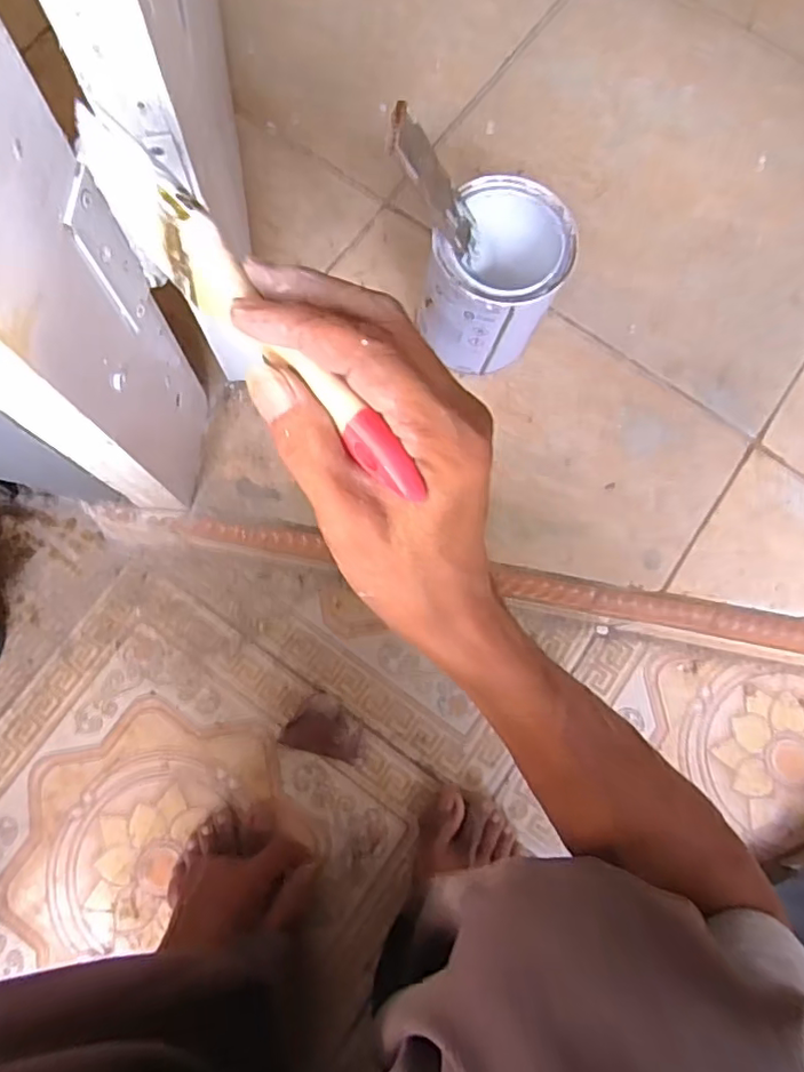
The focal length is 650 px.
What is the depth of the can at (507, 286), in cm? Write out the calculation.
Opposite edges: (548, 188), (443, 364)
True span: about 16.7 cm
Span in pixels = sqrt((548 - 443)^2 + (364 - 188)^2) = 205 px
Distance = focal length * true span / span in pixels = 650 * 16.7 / 205 = 53.0 cm
